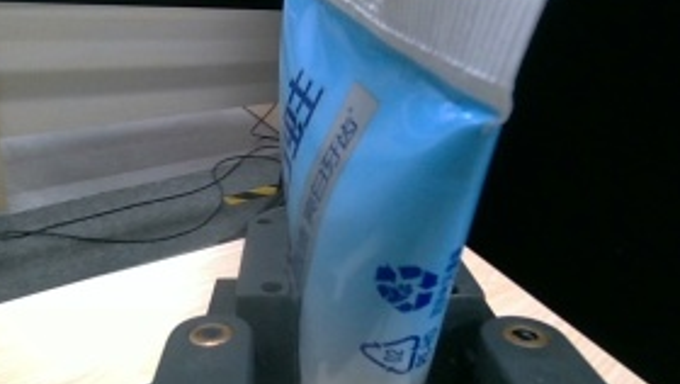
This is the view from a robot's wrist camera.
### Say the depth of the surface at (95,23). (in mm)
1328

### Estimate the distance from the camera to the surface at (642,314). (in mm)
1139

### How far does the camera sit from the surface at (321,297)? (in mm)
71

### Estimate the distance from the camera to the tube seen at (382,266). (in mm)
65

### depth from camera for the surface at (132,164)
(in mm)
1778

